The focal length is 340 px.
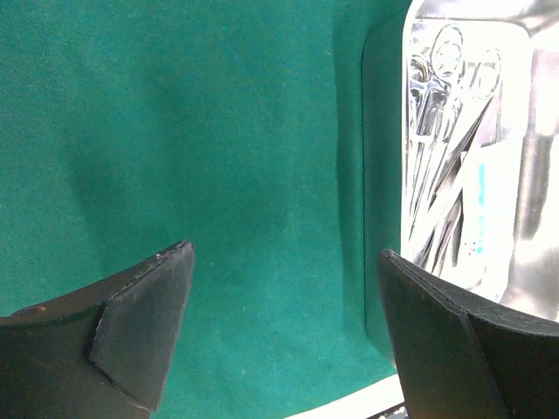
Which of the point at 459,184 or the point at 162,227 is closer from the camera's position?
the point at 162,227

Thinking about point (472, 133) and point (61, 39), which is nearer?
point (61, 39)

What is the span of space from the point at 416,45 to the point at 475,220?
0.14m

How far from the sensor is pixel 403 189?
17.7 centimetres

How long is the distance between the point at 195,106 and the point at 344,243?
12.0 cm

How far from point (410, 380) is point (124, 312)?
0.292ft

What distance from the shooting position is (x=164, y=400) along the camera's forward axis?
190mm

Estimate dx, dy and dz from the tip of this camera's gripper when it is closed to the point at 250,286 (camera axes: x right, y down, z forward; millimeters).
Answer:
(-19, 24, 48)

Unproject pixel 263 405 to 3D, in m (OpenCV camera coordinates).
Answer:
(-0.014, 0.124, 0.217)

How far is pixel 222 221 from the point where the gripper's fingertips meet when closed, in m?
0.05

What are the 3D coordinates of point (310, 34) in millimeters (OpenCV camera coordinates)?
(14, -94, 179)

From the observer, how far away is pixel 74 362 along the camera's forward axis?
6.9 centimetres

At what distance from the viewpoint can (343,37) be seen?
18.7 centimetres

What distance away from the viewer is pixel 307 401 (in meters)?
0.23

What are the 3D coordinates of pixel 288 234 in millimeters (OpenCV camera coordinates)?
(2, 13, 200)

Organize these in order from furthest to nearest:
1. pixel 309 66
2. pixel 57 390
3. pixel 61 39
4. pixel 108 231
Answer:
pixel 309 66 → pixel 108 231 → pixel 61 39 → pixel 57 390

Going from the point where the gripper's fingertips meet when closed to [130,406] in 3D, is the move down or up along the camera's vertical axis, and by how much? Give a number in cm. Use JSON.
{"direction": "down", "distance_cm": 3.6}

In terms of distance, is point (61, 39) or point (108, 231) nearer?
point (61, 39)

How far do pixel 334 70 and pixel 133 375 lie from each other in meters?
0.17

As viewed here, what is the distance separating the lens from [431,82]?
0.21m

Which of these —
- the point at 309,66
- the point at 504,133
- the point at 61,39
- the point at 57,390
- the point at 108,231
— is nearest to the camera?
the point at 57,390

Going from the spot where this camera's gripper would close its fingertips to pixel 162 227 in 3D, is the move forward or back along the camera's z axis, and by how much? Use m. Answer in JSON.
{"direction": "forward", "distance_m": 0.021}

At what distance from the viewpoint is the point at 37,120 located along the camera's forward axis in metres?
0.14

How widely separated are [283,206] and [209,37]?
9.4 centimetres

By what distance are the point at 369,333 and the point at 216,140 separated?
0.17 m

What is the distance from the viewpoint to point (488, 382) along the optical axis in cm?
6.7

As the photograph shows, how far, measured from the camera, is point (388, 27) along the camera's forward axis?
0.571 feet
